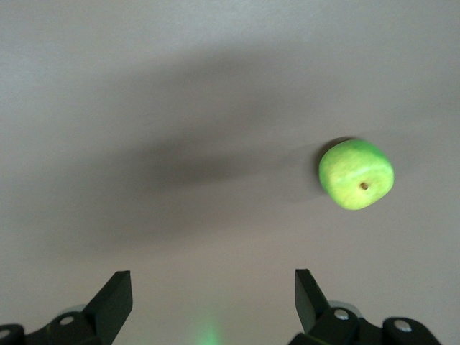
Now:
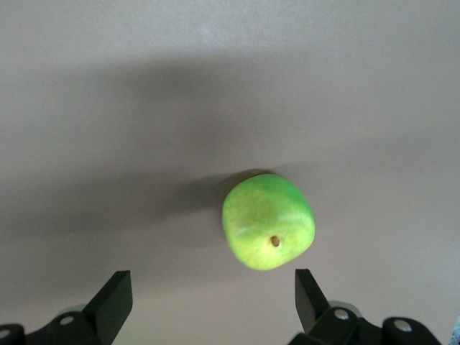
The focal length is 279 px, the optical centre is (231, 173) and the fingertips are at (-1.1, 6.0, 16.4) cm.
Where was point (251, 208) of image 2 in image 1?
[346, 162]
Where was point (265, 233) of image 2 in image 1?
[358, 179]
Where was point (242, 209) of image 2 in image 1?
[339, 164]
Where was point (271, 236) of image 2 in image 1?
[361, 182]
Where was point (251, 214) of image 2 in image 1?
[347, 166]
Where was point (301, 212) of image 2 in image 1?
[384, 163]
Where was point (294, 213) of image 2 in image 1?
[379, 164]
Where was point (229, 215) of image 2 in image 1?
[329, 170]
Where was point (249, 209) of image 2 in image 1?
[345, 163]
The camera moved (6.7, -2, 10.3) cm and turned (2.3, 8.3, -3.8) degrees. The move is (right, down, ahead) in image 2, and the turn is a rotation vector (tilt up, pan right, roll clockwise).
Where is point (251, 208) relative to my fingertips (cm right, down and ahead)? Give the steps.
In image 1: (346, 162)
Lens distortion: small
With the camera's turn undone = (346, 162) rotated by (-2.3, -8.3, 3.8) degrees = (301, 179)
Parallax in x = 301 − 251 = 50 px
Pixels from centre = 301 − 231 = 70 px
Depth = (focal length × move right − pixels from centre × move ahead) / parallax = (279 × 6.7 − 70 × 10.3) / 50 = (1869.3 − 721) / 50 = 1148.3 / 50 = 23.0 cm
Right of the camera = (x − centre x) × depth / focal length = (251 − 231) × 23.0 / 279 = 1.6 cm
Down from the camera = (y − centre y) × depth / focal length = (208 − 173) × 23.0 / 279 = 2.9 cm
Offset = (right, down, depth) − fingertips = (1.6, 2.9, 23.0) − (-1.1, 6.0, 16.4) = (2.7, -3.1, 6.6) cm
Between the fingers? no
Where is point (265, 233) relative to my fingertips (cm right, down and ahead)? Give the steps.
In image 1: (358, 179)
Lens distortion: small
With the camera's turn undone = (358, 179) rotated by (-2.3, -8.3, 3.8) degrees = (311, 196)
Parallax in x = 311 − 265 = 46 px
Pixels from centre = 311 − 231 = 80 px
Depth = (focal length × move right − pixels from centre × move ahead) / parallax = (279 × 6.7 − 80 × 10.3) / 46 = (1869.3 − 824) / 46 = 1045.3 / 46 = 22.7 cm
Right of the camera = (x − centre x) × depth / focal length = (265 − 231) × 22.7 / 279 = 2.8 cm
Down from the camera = (y − centre y) × depth / focal length = (233 − 173) × 22.7 / 279 = 4.9 cm
Offset = (right, down, depth) − fingertips = (2.8, 4.9, 22.7) − (-1.1, 6.0, 16.4) = (3.9, -1.1, 6.3) cm
Between the fingers? no
